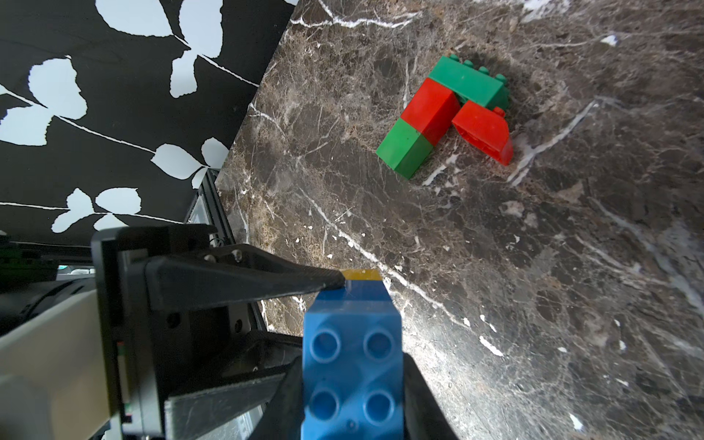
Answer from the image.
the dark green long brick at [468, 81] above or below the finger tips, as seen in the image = Above
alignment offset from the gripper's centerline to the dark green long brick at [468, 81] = Right: 9.5 cm, up: 9.6 cm
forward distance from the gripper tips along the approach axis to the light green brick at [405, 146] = 17.3 cm
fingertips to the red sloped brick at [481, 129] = Right: 10.0 cm, up: 6.5 cm, forward: 13.7 cm
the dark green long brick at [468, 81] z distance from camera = 20.0 cm
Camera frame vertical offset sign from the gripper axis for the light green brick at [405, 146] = Up
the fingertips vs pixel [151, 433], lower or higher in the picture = Higher
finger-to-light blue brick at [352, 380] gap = 1.8 cm
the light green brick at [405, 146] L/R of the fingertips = Right
